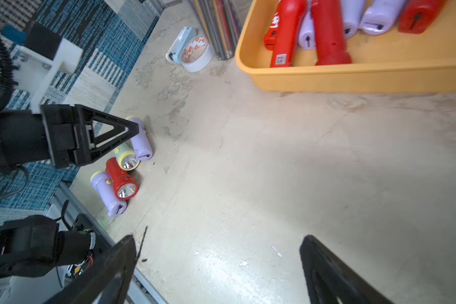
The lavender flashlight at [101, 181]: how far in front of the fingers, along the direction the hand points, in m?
0.274m
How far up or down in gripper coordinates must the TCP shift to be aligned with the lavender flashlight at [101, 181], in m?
0.158m down
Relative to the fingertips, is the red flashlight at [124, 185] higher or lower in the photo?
higher
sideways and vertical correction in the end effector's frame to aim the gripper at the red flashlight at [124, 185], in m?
0.207m left, then 0.140m down
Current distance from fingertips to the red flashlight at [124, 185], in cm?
34.3cm
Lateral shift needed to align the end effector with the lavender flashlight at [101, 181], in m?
0.288m left
